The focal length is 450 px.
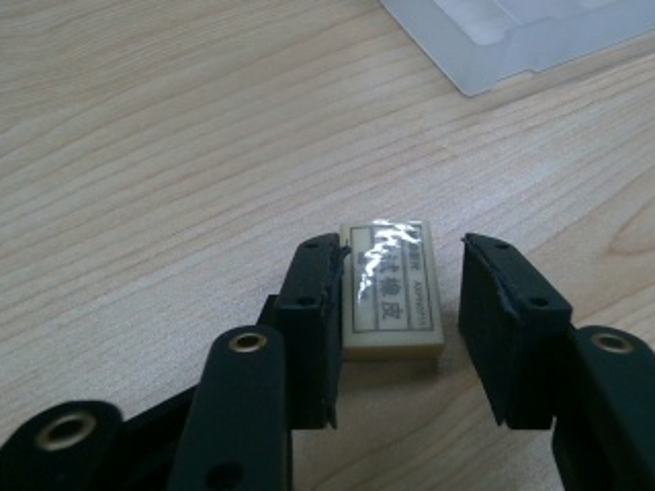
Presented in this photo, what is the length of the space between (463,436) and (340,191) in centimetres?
7.3

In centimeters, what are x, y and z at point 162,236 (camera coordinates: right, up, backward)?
(-4.6, 0.3, -12.7)

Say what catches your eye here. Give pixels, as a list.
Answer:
- clear plastic case (539, 35)

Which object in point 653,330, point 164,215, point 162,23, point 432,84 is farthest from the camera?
point 162,23

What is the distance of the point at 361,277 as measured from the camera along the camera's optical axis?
0.092 m

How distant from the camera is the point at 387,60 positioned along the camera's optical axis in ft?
0.521

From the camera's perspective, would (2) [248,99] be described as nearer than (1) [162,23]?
Yes

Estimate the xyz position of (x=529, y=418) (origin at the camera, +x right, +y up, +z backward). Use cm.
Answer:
(3.4, -2.9, -7.2)

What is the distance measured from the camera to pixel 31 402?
0.351 ft

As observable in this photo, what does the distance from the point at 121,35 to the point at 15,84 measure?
0.134 feet

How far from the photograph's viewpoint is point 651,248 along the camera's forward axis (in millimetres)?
115

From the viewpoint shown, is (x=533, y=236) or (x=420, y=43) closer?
(x=533, y=236)

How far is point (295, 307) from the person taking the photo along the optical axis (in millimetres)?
71

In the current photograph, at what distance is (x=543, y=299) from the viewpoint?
0.069 m

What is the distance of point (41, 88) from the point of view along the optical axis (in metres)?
0.161

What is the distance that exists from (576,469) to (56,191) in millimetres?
148

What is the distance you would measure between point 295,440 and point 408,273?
45 millimetres

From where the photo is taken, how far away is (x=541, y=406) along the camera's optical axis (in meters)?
0.071
